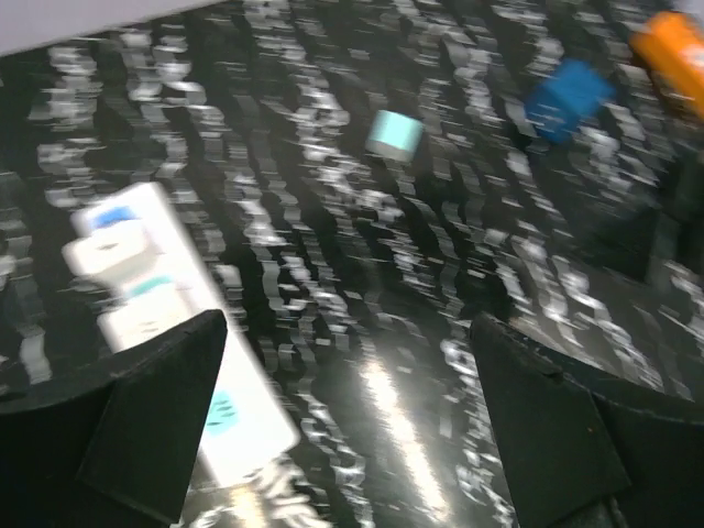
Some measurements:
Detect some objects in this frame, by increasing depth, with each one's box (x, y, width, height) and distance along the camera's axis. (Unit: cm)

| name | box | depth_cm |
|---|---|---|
| white block | [99, 283, 97, 69] | 34.6 |
| white block | [64, 220, 93, 66] | 35.9 |
| white rectangular tray | [72, 183, 227, 304] | 39.3 |
| light teal cube | [366, 111, 56, 52] | 48.6 |
| blue cube | [525, 59, 89, 84] | 50.3 |
| orange object | [631, 12, 73, 107] | 57.2 |

